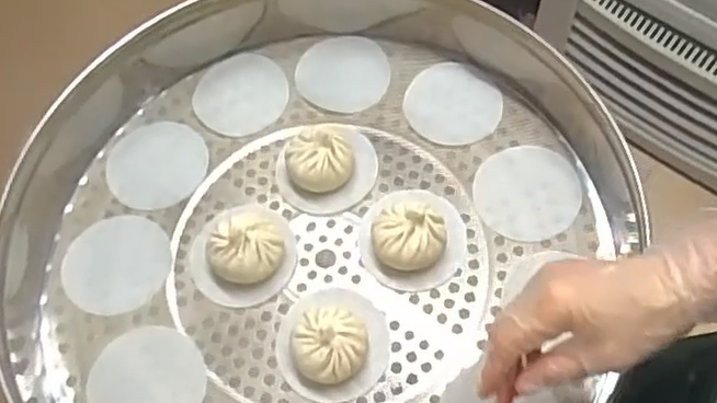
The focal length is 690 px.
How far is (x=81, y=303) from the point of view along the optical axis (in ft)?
2.002

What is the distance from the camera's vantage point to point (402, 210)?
58.7 centimetres

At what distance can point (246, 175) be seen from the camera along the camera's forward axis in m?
0.665

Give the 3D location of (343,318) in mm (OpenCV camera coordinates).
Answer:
(-12, 94, 557)

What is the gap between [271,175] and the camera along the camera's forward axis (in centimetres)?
66.7

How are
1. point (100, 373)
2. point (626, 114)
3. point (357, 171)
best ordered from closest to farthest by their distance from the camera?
point (100, 373), point (357, 171), point (626, 114)

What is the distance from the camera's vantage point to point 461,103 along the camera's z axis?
680mm

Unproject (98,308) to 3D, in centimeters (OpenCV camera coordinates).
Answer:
(-22.8, 9.4, 61.0)

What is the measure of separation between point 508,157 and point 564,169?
52mm

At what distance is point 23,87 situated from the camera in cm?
191.1

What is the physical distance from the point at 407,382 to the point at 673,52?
1.042 meters

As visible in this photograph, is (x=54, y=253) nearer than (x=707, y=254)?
No

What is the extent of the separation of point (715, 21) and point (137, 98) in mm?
1035

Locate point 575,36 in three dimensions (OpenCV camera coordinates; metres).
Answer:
(0.456, -0.348, 1.454)

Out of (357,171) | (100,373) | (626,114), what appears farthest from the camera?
(626,114)

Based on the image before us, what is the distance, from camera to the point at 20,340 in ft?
1.979

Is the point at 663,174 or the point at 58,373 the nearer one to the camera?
the point at 58,373

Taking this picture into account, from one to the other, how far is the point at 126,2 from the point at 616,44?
52.93 inches

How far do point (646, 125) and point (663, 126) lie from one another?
0.124 ft

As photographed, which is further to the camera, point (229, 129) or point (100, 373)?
point (229, 129)

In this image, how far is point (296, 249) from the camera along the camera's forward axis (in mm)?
629

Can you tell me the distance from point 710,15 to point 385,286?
3.176 feet

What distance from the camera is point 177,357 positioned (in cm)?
58.4
